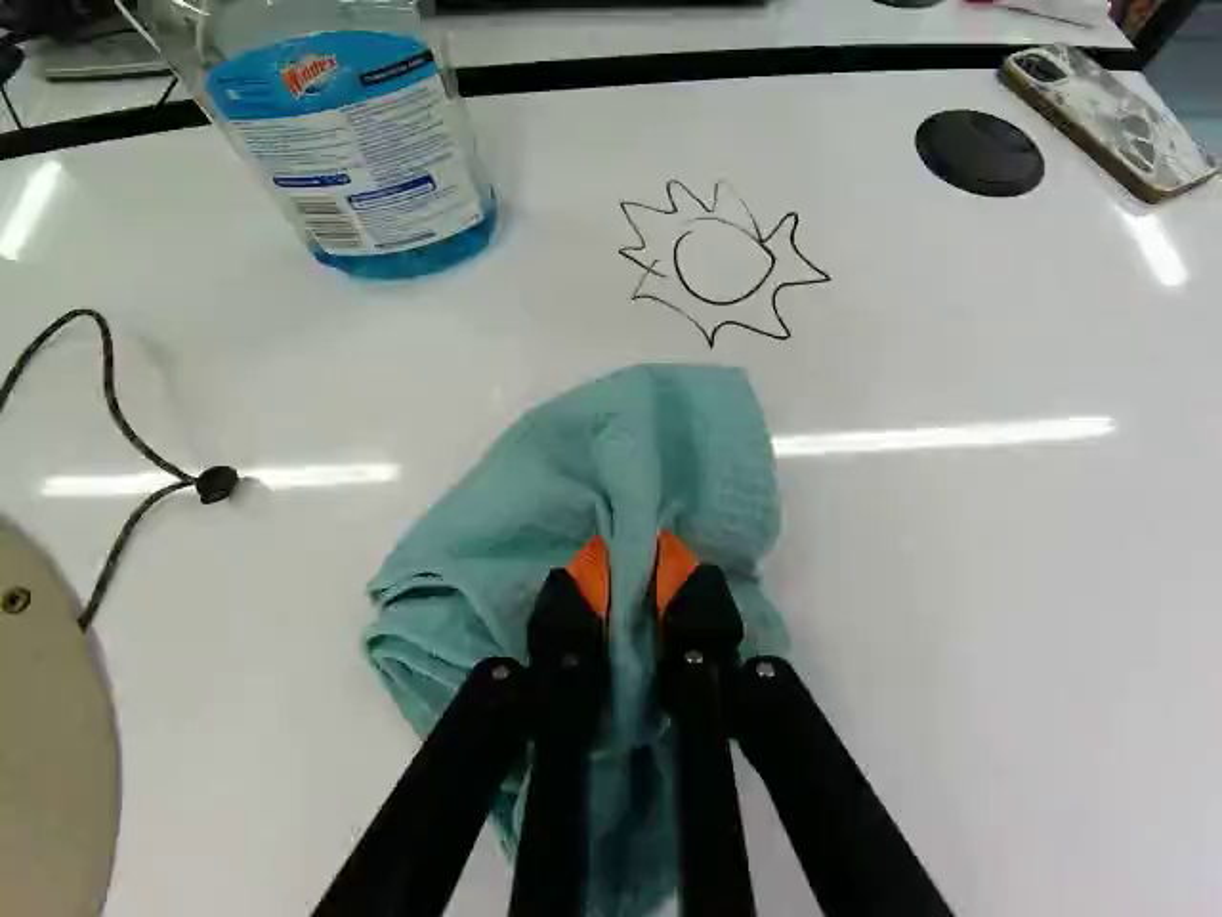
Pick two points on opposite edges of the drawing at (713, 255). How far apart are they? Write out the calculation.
Physical size ≈ 12.0 cm
Opposite edges: (624, 201), (778, 295)
Apparent size = √((778 - 624)² + (295 - 201)²) = 180 px
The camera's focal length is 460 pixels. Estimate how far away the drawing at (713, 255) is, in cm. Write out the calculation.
Distance = focal length × physical size / apparent size = 460 × 12.0 / 180 = 30.7 cm
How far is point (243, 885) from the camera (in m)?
0.173
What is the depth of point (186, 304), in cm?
27.4
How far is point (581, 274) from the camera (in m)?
0.280
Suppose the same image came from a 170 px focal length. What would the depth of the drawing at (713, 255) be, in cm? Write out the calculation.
Distance = focal length × physical size / apparent size = 170 × 12.0 / 180 = 11.3 cm
